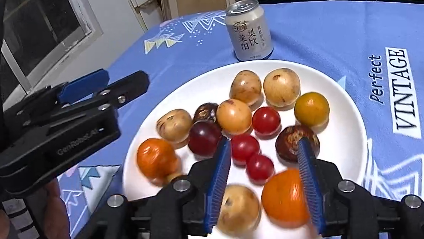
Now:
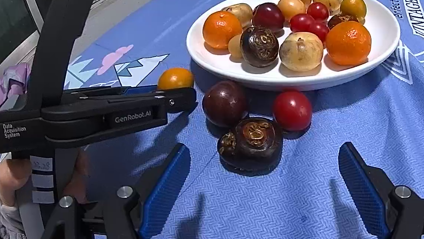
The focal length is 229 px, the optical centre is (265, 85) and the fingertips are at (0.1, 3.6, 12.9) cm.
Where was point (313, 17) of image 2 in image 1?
[258, 132]
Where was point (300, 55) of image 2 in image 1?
[228, 228]
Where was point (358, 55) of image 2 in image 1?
[303, 220]
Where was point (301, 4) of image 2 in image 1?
[244, 110]
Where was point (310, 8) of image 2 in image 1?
[256, 116]
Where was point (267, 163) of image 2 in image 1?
out of view
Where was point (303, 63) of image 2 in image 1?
[236, 233]
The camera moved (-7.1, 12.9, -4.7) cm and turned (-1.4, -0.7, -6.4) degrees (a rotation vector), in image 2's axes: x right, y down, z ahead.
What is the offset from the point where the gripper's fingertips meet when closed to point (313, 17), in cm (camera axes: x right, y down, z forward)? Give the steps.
Match in image 1: (258, 132)
Lens distortion: small
With the camera's turn undone = (258, 132) rotated by (1.4, 0.7, 6.4) degrees = (256, 125)
Disparity in y = 125 - 17 = 108 px
Pixels from centre = 125 - 85 = 40 px
Depth = (focal length * move down - pixels from centre * move ahead) / disparity = (229 * 12.9 - 40 * (-4.7)) / 108 = (2954.1 - (-188)) / 108 = 3142.1 / 108 = 29.1 cm
Right of the camera: about 6.4 cm
Down from the camera: about -9.1 cm
Offset = (right, down, depth) - fingertips = (6.4, -9.1, 29.1) - (0.1, 3.6, 12.9) = (6.3, -12.7, 16.2) cm
Between the fingers? no
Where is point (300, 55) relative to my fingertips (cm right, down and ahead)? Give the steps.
Match in image 1: (228, 228)
Lens distortion: too large to triangulate
Depth by eye: about 20.1 cm
Right of the camera = (x - centre x) * depth / focal length = (300 - 265) * 20.1 / 229 = 3.1 cm
Down from the camera = (y - centre y) * depth / focal length = (55 - 85) * 20.1 / 229 = -2.6 cm
Offset = (right, down, depth) - fingertips = (3.1, -2.6, 20.1) - (0.1, 3.6, 12.9) = (3.0, -6.2, 7.2) cm
Between the fingers? no
